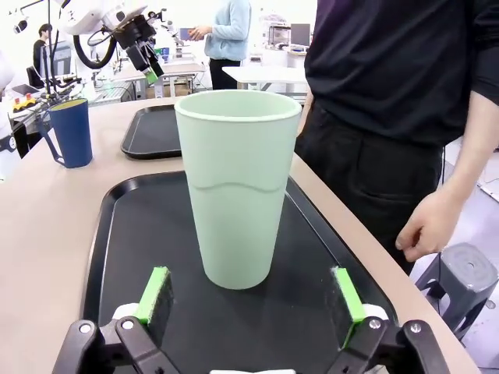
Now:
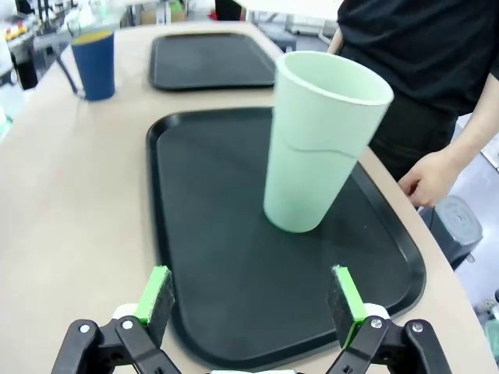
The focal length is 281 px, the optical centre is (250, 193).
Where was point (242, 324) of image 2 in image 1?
out of view
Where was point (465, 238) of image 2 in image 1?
[479, 284]
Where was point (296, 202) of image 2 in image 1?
[225, 255]
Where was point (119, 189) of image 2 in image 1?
[72, 246]
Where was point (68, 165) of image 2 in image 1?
[35, 222]
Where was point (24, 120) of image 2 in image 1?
[10, 180]
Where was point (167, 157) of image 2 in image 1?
[121, 218]
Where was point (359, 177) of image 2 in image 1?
[324, 229]
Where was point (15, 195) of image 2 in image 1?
out of view
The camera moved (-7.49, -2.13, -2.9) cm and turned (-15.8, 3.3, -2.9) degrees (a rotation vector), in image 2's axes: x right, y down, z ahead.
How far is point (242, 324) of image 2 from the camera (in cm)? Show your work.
In image 1: out of view, so can't triangulate
Estimated depth ≈ 21.8 cm
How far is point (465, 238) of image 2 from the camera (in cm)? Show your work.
In image 1: (479, 284)
Lens distortion: too large to triangulate
Estimated depth ≈ 85.9 cm
